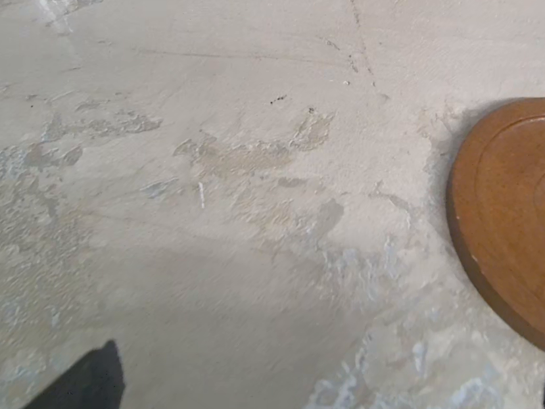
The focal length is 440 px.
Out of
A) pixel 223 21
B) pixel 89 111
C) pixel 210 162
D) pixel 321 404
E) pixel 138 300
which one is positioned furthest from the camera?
pixel 223 21

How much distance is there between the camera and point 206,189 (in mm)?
199

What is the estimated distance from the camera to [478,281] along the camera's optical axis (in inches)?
6.44

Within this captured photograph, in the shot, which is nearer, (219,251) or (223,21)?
(219,251)

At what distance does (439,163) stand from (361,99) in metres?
0.049

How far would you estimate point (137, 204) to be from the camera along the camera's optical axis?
0.200m

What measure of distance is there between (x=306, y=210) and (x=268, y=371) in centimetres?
5.8

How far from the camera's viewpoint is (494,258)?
0.160 meters

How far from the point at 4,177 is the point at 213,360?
0.123 meters

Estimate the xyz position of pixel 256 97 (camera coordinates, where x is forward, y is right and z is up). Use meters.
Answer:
(0.220, -0.008, 0.051)

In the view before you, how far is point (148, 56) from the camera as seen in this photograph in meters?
0.240

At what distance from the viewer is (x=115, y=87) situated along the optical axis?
23.1cm

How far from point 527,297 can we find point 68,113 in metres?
0.216

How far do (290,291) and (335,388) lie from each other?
3.5 cm

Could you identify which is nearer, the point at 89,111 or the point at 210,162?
the point at 210,162

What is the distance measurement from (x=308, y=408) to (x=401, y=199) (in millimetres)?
81

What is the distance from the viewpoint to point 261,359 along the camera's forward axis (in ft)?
0.548

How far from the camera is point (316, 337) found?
0.550ft

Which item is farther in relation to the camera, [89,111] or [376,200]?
[89,111]

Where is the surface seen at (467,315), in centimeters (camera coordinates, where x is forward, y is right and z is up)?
(16.4, 7.3, -3.8)

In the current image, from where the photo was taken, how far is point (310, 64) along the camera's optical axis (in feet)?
0.742

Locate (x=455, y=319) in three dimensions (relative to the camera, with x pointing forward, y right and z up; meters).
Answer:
(0.164, 0.068, -0.039)

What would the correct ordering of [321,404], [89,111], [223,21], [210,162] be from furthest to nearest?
[223,21] > [89,111] > [210,162] > [321,404]
